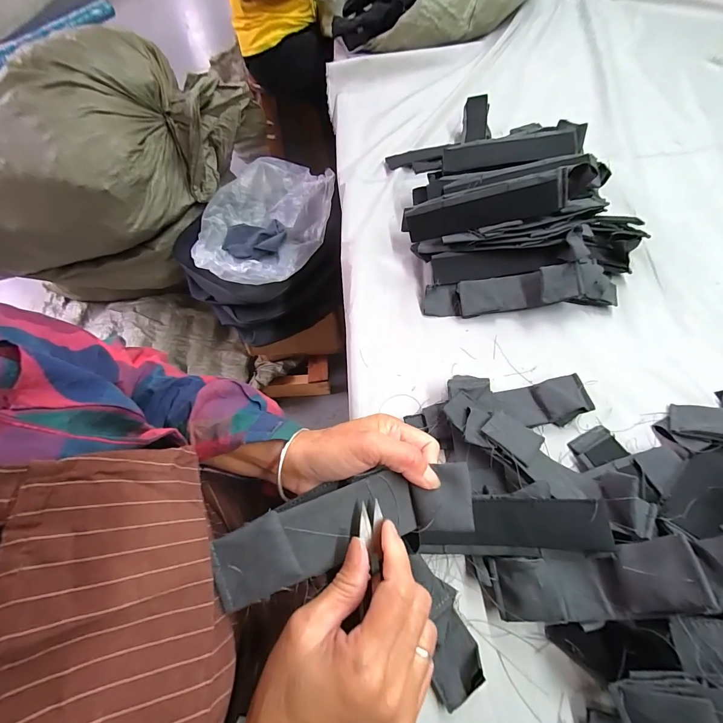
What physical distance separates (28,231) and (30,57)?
393 mm

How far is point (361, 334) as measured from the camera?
46.4 centimetres

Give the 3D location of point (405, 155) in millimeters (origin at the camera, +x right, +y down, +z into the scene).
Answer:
(86, -406, 679)

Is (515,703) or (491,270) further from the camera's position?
(491,270)

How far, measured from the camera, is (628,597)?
0.25 m

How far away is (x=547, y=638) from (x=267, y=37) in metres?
1.65

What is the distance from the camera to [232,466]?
0.955 feet

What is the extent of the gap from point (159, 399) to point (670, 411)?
523 millimetres

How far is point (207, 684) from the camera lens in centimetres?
18.1

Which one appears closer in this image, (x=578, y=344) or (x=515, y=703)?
(x=515, y=703)

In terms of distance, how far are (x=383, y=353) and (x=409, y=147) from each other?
0.48 meters

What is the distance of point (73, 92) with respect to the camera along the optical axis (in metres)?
0.85

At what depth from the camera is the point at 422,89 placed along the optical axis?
2.756 feet

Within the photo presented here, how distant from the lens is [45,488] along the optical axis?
5.98 inches

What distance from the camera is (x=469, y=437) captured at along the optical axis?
0.33 meters

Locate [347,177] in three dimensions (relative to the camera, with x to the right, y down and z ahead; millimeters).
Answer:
(-29, -370, 691)

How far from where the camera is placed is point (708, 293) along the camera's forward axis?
0.47m

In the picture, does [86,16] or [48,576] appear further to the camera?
[86,16]

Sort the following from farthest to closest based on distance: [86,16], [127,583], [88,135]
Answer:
[86,16]
[88,135]
[127,583]

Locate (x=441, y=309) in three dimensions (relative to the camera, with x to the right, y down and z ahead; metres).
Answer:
(0.110, -0.072, 0.471)

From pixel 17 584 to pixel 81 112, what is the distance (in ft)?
3.56

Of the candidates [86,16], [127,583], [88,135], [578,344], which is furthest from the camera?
[86,16]

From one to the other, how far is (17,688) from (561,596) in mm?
329
